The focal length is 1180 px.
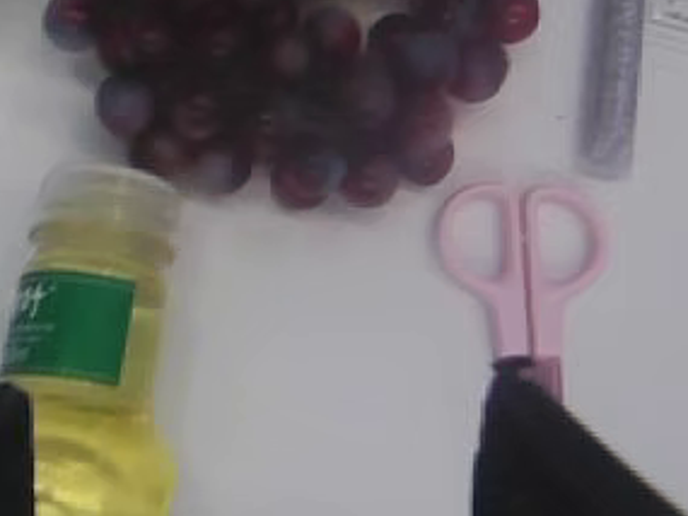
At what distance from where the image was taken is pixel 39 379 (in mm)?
292

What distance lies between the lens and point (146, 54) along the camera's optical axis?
0.33 m

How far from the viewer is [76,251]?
303 millimetres

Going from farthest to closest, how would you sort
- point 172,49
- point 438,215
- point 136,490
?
point 438,215 > point 172,49 > point 136,490

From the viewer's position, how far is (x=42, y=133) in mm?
358

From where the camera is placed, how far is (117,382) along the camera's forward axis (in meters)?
0.30

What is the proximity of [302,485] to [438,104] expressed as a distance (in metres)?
0.12

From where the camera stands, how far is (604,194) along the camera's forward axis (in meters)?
0.38

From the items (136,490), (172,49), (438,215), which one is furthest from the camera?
(438,215)

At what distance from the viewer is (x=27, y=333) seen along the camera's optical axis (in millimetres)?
298

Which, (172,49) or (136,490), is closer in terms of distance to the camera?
(136,490)

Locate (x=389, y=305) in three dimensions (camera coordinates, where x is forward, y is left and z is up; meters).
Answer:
(0.363, -0.014, -0.014)

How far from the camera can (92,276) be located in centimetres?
30.1

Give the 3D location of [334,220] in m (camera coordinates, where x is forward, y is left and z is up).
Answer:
(0.366, 0.003, 0.012)

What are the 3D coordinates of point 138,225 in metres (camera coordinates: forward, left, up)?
(0.310, 0.054, 0.008)

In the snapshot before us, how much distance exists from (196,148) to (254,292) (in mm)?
48

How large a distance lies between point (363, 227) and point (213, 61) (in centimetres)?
7.2

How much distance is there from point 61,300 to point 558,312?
15.4 cm

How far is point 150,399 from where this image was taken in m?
0.31

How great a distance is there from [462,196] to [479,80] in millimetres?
37

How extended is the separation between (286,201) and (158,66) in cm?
5.5
